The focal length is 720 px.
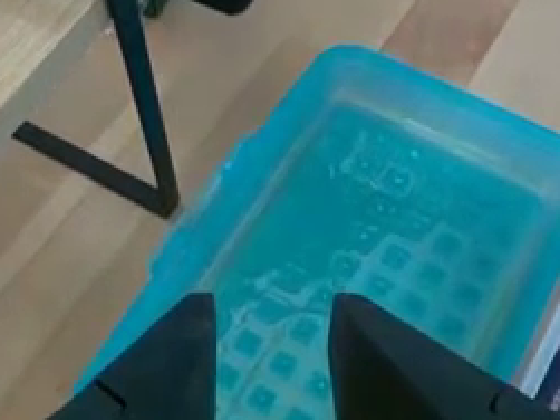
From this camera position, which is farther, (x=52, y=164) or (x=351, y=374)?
(x=52, y=164)

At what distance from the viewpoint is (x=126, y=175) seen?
34.3 centimetres

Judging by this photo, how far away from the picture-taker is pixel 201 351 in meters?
0.086

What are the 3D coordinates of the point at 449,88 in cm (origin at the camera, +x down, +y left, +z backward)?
(-5.5, -7.5, -33.6)

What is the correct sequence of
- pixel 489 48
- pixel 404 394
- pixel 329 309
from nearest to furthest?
pixel 404 394
pixel 329 309
pixel 489 48

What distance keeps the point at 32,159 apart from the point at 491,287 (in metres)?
0.222

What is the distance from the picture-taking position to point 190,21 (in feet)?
1.294

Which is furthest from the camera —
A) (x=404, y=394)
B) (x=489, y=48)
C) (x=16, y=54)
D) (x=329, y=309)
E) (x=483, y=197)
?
(x=489, y=48)

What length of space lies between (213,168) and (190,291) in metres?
0.069

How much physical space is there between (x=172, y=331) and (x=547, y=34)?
13.97 inches

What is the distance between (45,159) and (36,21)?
159mm

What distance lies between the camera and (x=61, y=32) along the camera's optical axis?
0.649ft

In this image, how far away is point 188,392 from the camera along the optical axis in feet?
0.249

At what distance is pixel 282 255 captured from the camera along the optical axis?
323 millimetres

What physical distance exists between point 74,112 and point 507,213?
8.45 inches

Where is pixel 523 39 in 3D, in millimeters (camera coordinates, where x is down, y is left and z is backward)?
(-89, -125, -391)

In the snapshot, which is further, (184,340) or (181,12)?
(181,12)

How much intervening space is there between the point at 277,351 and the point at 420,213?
0.302 ft

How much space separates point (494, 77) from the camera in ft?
1.240

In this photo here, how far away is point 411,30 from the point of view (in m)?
0.392

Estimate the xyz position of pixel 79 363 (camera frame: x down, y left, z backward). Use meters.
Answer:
(0.065, 0.086, -0.301)

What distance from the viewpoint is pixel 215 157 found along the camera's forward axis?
0.352 meters

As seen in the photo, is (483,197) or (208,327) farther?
(483,197)
